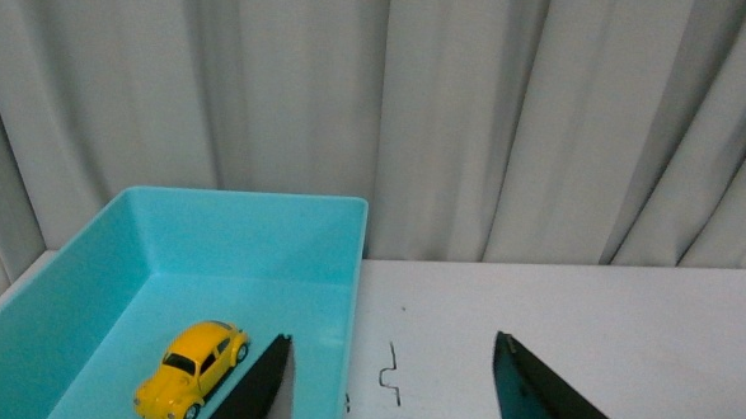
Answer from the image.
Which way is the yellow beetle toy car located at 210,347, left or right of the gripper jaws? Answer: left
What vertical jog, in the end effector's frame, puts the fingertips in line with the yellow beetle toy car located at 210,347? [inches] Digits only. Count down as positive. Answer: 8.3
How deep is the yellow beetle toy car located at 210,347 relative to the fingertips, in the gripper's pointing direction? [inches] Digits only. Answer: 8.8
